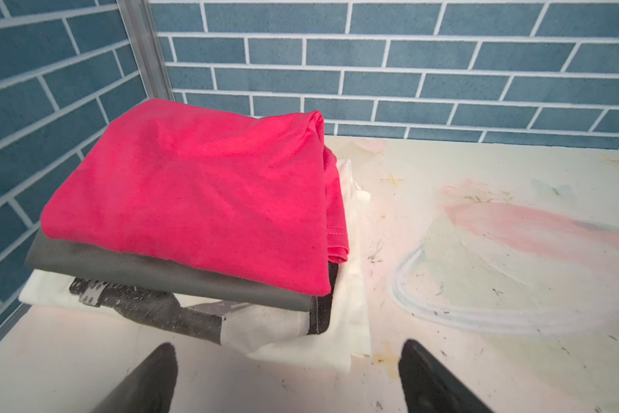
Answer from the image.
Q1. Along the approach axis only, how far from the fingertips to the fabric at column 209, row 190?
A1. approximately 12.7 cm

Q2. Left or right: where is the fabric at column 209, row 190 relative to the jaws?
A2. left

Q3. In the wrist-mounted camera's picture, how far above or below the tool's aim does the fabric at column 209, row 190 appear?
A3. up by 0.3 cm

